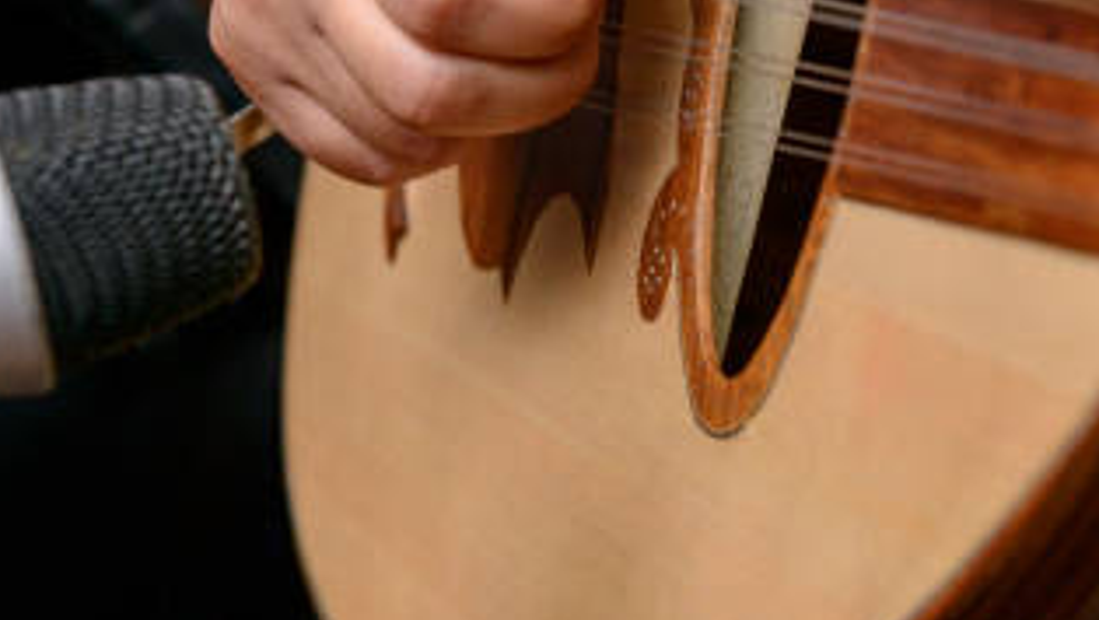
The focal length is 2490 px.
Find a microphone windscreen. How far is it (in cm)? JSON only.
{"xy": [127, 208], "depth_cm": 39.9}
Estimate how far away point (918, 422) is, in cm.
34.9
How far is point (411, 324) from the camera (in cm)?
50.9
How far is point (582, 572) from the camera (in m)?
0.424
